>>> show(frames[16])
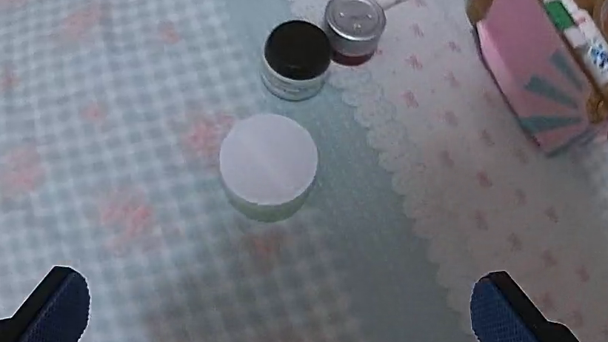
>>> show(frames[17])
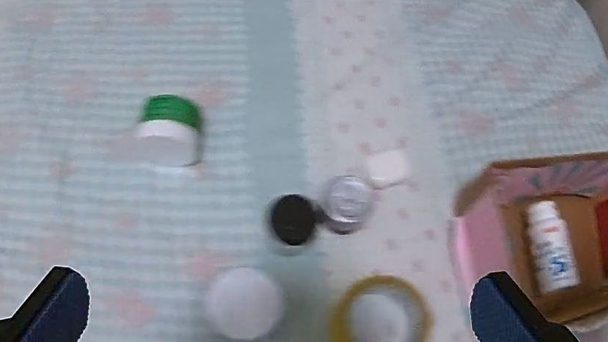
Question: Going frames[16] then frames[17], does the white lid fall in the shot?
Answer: yes

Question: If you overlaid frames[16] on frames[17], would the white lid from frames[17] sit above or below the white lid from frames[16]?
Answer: below

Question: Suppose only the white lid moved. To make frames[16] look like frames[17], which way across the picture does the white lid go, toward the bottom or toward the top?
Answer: toward the bottom

